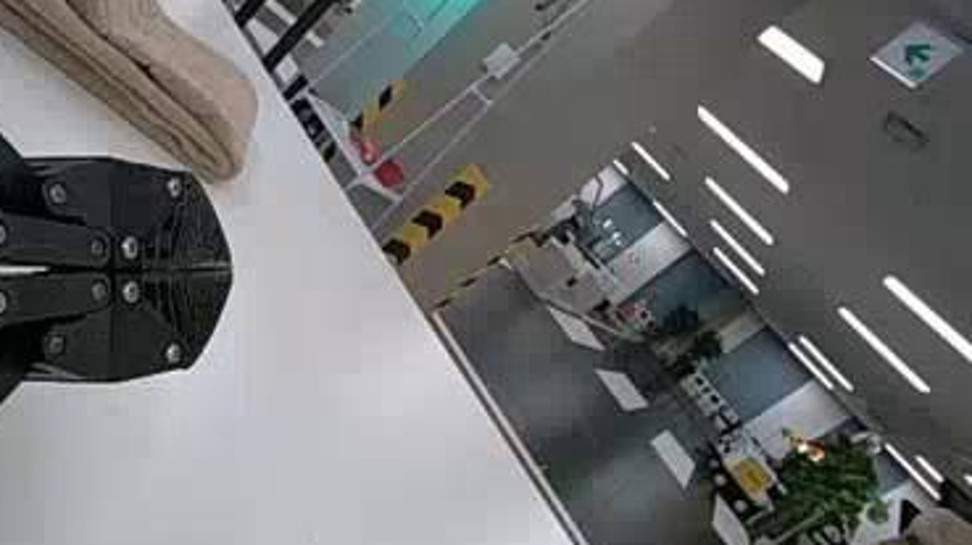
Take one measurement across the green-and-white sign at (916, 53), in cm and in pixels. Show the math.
Real span ≈ 23.1 cm
Edge pixels: (900, 33), (933, 75)
Span in pixels = sqrt((933 - 900)^2 + (75 - 33)^2) = 53 px
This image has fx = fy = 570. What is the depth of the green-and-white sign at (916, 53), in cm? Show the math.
Distance from the camera = focal length * real span / span in pixels = 570 * 23.1 / 53 = 248.4 cm
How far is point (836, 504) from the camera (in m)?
7.07
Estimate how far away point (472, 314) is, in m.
4.14
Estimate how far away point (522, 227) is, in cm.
297.4
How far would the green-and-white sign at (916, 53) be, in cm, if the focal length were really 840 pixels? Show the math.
Distance from the camera = focal length * real span / span in pixels = 840 * 23.1 / 53 = 366.1 cm
